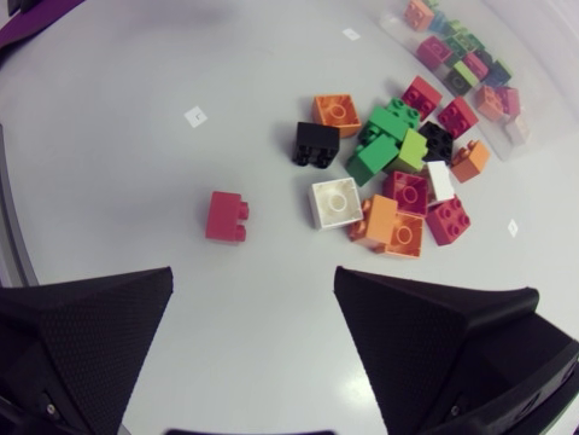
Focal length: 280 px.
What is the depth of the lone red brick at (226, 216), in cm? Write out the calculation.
Physical size ≈ 3.1 cm
Edges: (224, 240), (230, 192)
Size in the image = √((230 - 224)² + (240 - 192)²) = 48 px
Depth = focal length · physical size / size in the image = 280 · 3.1 / 48 = 18.1 cm
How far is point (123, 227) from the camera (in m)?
0.207
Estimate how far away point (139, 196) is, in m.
0.213
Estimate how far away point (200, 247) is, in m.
0.203
